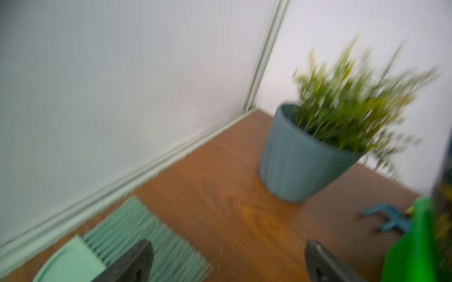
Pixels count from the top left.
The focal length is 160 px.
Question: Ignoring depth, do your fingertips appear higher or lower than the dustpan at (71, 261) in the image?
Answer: higher

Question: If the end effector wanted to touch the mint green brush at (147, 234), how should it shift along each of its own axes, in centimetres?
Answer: 9 cm to the left / 7 cm down / 6 cm forward

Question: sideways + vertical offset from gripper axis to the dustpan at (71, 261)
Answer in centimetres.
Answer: 14 cm to the left / 6 cm down

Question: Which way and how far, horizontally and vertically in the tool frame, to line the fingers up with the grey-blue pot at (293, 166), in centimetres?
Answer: 10 cm to the right / 3 cm down

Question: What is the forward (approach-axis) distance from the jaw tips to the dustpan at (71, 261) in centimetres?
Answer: approximately 2 cm

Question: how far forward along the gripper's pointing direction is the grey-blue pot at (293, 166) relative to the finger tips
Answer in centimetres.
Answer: approximately 13 cm

